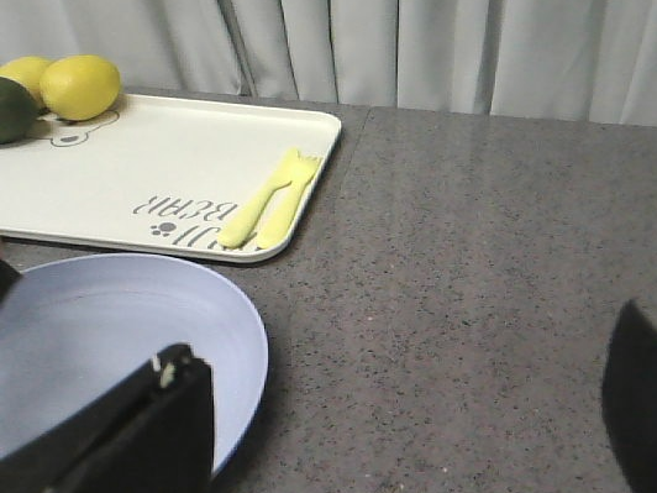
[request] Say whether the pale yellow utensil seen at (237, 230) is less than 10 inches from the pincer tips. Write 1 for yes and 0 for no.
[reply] 0
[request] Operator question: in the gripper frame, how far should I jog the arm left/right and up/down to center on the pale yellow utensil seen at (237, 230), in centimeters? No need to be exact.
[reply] 13 centimeters left, then 12 centimeters down
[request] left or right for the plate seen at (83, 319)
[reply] left
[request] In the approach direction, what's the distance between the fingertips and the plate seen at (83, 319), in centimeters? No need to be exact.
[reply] around 26 centimeters
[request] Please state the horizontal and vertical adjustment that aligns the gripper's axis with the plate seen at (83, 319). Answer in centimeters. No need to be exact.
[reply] 21 centimeters left, then 14 centimeters down
